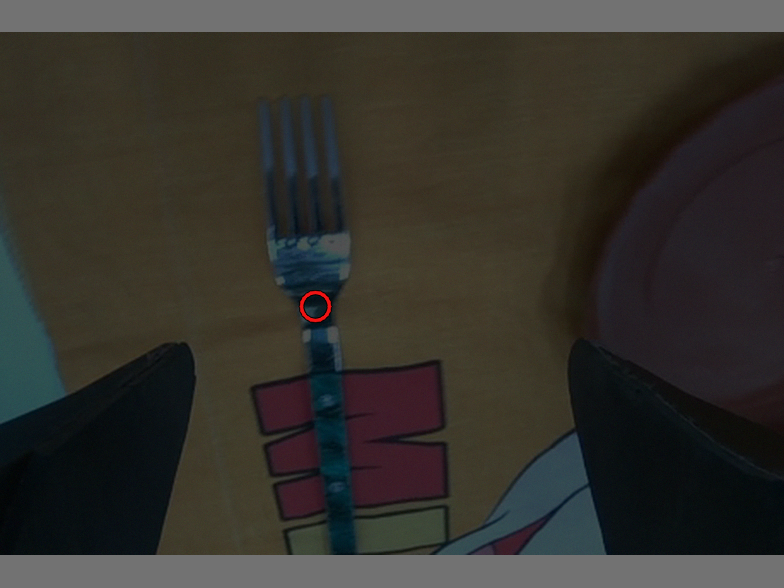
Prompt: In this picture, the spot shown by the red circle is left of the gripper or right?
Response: left

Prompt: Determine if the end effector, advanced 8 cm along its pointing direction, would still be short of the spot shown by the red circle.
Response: No

